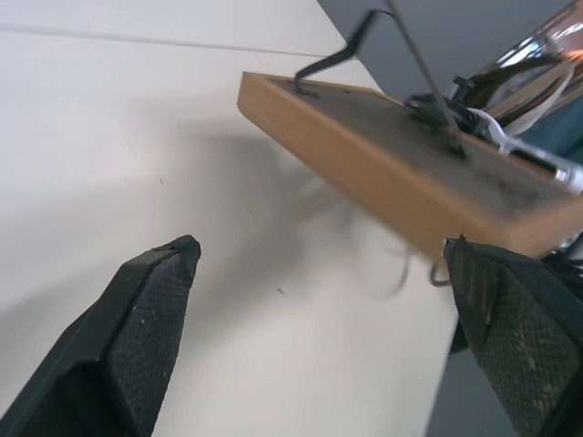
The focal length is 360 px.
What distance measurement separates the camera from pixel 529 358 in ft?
0.213

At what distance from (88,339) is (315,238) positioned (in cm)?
23.7

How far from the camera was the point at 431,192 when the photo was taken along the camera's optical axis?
0.125 metres

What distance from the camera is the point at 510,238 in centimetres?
11.2

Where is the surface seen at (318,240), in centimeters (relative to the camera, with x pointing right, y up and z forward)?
(2.2, -1.7, 29.2)

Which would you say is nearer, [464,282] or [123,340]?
[123,340]

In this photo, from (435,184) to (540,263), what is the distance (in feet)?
0.188

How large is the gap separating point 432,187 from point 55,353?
0.385 ft

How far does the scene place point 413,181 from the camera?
130 mm

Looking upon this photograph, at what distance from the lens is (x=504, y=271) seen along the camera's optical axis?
0.239 ft

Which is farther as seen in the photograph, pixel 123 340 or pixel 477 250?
pixel 477 250

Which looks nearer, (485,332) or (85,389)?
(85,389)

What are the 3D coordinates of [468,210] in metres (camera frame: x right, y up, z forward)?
(0.058, 0.003, 0.117)

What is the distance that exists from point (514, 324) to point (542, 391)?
1.2cm

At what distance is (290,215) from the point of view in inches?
11.17

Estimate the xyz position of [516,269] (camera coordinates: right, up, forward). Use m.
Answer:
(0.046, -0.010, 0.072)

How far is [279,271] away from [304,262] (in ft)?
0.094

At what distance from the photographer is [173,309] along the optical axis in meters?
0.083

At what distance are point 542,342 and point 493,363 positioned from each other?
0.060 feet

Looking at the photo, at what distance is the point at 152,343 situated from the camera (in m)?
0.071

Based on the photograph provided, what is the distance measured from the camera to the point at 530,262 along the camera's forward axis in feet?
0.251
